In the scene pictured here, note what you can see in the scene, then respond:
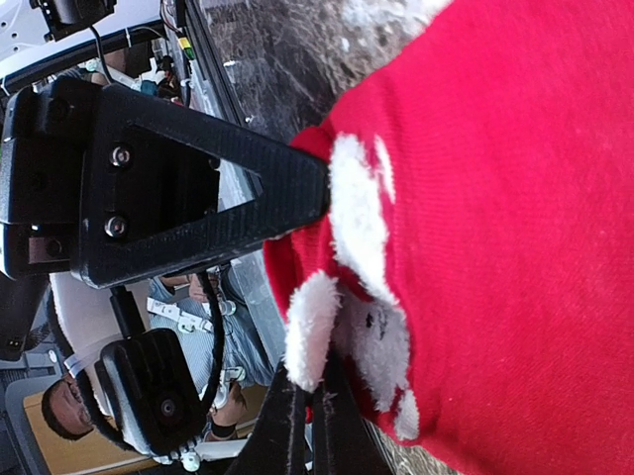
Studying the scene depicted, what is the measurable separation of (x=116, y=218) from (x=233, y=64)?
0.377ft

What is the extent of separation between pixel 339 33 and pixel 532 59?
0.048 meters

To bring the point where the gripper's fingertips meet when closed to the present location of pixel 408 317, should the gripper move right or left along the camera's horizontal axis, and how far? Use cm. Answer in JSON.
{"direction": "right", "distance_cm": 2.0}

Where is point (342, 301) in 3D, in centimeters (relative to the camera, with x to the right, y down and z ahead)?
(0.8, 1.5, 8.1)

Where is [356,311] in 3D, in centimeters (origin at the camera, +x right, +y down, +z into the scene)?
(1.1, 1.7, 7.8)

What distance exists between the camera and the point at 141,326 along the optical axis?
0.406ft

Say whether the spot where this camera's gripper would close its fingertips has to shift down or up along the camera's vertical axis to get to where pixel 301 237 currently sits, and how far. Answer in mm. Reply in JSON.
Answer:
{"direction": "up", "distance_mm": 30}

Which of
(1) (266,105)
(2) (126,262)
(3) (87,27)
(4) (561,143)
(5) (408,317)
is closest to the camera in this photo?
(4) (561,143)

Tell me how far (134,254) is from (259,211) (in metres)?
0.041

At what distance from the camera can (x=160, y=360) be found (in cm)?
12.0

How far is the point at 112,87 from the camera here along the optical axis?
0.089m

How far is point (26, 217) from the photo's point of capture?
0.079 m

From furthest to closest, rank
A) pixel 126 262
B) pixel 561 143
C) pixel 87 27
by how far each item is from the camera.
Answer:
pixel 87 27 → pixel 126 262 → pixel 561 143

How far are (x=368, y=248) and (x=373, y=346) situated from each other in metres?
0.024

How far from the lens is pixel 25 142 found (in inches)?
3.00

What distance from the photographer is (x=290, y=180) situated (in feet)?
0.262

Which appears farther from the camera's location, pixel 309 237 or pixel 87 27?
pixel 87 27

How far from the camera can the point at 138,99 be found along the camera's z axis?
0.288ft

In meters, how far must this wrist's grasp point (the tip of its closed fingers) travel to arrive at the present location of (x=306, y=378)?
0.016

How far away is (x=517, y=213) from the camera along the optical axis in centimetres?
4.3

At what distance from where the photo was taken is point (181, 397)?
12.4cm

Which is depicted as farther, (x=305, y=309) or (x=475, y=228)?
(x=305, y=309)

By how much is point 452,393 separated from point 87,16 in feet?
1.375

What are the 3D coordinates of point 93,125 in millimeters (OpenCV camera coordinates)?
(-68, -36, 89)

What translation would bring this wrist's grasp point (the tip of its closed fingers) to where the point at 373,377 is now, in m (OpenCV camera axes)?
(0.015, 0.003, -0.006)

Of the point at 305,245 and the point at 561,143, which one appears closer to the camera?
the point at 561,143

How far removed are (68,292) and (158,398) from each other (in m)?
0.054
